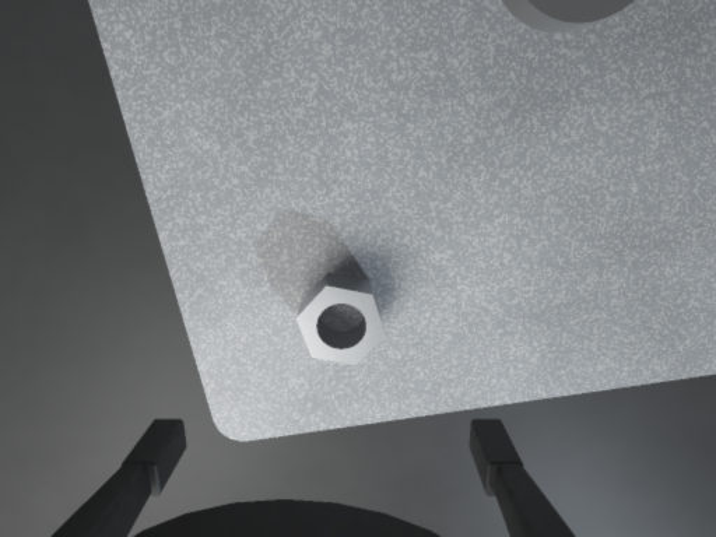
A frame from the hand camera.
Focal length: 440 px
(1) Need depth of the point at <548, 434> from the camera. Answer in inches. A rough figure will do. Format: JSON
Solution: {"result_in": 10}
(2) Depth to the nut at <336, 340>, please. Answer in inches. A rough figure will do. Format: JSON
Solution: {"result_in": 9}
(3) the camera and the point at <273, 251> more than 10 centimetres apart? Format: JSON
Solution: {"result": true}
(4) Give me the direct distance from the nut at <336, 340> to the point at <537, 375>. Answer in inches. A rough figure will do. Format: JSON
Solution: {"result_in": 5}
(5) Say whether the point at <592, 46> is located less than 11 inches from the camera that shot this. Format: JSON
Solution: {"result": true}
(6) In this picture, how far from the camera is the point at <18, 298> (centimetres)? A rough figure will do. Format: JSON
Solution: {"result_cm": 23}
